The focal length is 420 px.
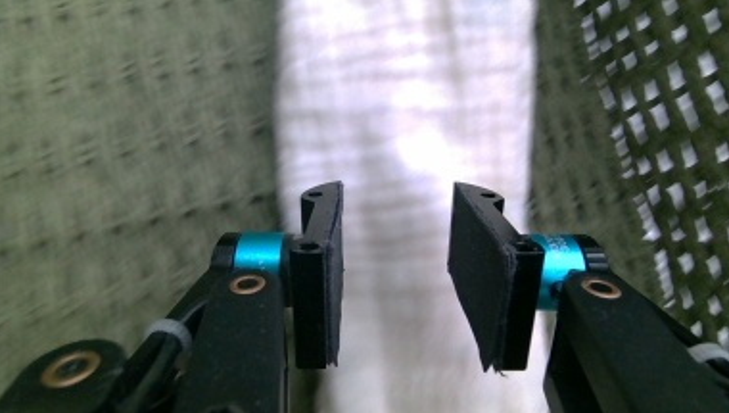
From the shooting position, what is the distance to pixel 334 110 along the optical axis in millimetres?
138

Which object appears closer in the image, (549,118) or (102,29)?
(102,29)

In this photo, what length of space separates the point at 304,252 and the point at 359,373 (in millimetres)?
72

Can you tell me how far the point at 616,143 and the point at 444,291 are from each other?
95mm

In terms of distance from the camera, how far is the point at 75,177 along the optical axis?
4.86 inches

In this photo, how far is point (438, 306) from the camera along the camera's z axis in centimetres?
13.5

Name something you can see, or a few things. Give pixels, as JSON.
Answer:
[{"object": "cloth", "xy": [409, 110]}]

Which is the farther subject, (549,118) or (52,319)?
(549,118)

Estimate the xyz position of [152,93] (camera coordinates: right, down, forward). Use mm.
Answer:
(-68, -36, 131)

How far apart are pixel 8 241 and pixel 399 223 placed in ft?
0.380

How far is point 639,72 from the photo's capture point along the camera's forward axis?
0.488ft

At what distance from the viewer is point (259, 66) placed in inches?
5.53

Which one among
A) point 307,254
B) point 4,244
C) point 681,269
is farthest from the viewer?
point 681,269

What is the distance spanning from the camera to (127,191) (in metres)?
0.126

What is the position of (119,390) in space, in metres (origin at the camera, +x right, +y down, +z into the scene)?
(-0.031, 0.023, 0.052)

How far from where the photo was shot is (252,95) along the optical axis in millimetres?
138

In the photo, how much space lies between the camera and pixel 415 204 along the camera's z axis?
0.452 ft
